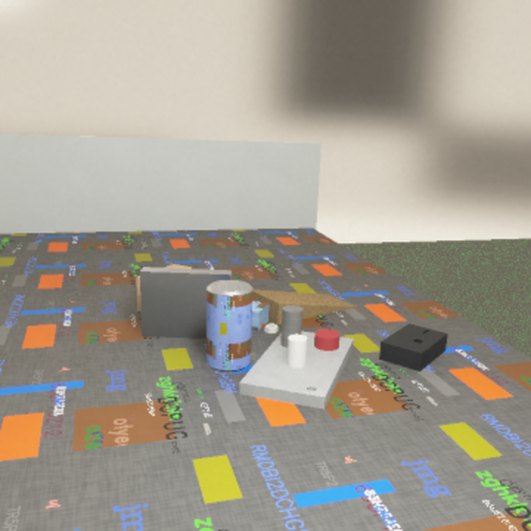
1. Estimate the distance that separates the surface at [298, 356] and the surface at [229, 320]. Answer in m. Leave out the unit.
0.110
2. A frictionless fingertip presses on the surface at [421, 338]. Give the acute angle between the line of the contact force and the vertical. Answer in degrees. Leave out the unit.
0
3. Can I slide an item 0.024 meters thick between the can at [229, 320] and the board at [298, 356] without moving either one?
nope
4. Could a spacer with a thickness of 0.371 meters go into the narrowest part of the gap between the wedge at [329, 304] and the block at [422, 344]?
nope
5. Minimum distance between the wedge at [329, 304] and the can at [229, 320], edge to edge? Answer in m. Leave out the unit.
0.154
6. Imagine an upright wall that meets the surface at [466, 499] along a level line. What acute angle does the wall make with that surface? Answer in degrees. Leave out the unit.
90
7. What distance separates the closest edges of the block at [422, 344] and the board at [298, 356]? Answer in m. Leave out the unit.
0.046
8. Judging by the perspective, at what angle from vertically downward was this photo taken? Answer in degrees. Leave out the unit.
75
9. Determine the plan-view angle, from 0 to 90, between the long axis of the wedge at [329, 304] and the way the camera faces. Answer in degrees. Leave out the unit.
55
